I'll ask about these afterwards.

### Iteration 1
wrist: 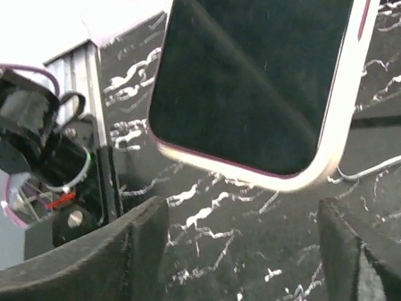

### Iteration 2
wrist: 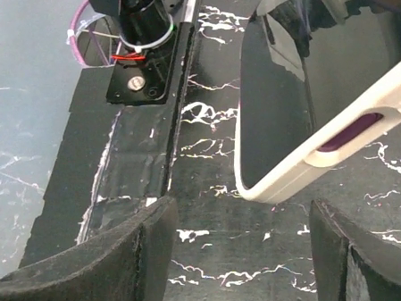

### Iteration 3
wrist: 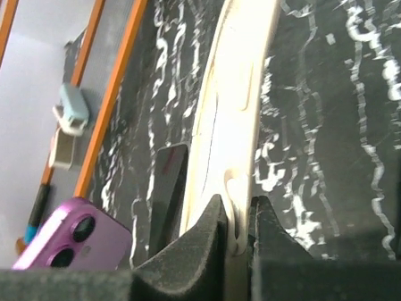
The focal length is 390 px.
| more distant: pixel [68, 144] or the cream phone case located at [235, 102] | Pixel [68, 144] |
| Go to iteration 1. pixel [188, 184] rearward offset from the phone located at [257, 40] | 0.32 metres |
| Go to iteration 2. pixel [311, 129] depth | 0.08 metres |
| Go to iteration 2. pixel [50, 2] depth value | 0.58 metres |
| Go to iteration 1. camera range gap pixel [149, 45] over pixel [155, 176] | 0.17 metres |
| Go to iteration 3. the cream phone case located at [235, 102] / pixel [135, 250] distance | 0.37 metres |
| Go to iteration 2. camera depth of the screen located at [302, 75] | 0.09 metres |
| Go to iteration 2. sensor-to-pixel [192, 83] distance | 0.44 metres |
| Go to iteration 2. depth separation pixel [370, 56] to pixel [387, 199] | 0.25 metres |
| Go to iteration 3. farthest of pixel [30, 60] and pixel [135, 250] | Pixel [30, 60] |
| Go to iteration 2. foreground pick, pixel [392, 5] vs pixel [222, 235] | Pixel [392, 5] |
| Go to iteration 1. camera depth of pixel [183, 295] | 0.36 metres |
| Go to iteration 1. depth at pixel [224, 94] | 0.12 metres |
